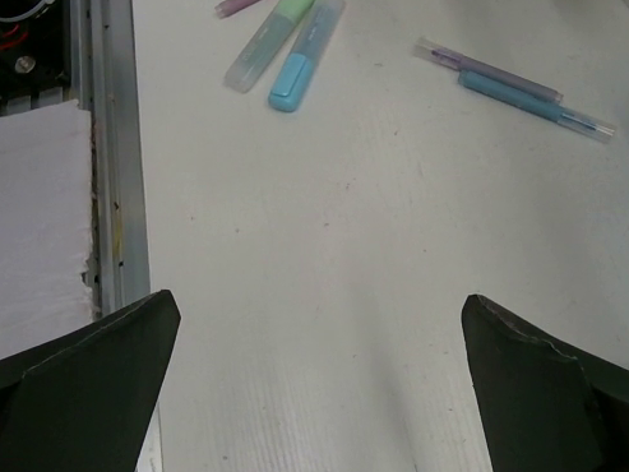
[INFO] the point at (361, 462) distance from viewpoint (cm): 30
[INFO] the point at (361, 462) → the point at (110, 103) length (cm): 36
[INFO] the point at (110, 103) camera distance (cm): 45
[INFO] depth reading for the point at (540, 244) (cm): 33
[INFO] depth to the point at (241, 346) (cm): 34
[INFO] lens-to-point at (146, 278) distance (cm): 37
